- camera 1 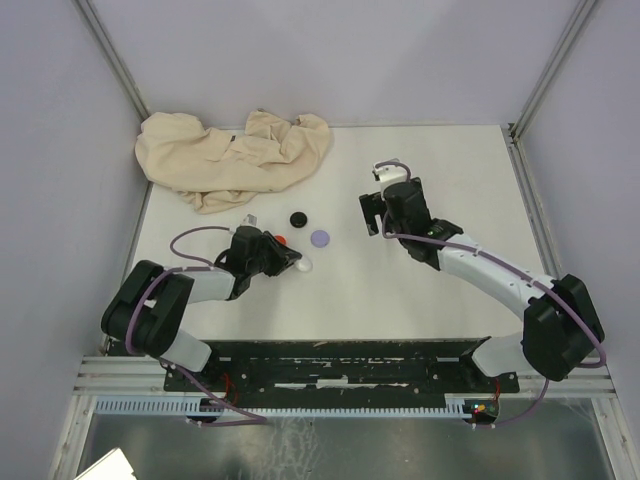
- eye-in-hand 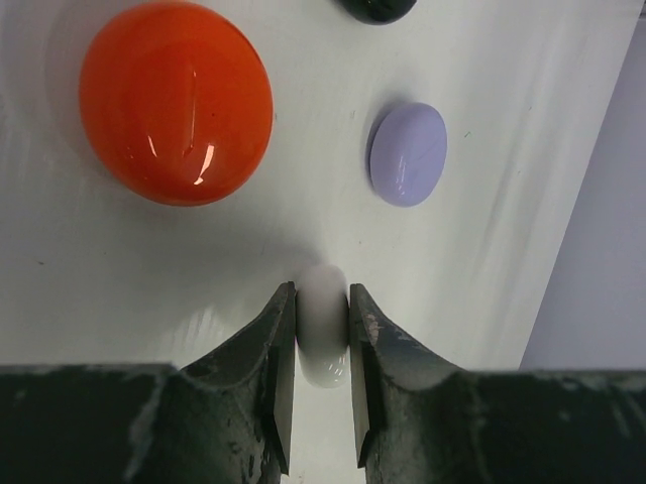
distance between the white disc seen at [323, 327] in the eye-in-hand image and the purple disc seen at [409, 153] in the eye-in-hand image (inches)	3.4
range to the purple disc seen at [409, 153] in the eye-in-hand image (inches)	6.8
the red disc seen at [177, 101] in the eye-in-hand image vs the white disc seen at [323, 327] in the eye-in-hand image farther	white disc
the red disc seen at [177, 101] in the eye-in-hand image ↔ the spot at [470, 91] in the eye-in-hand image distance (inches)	8.1
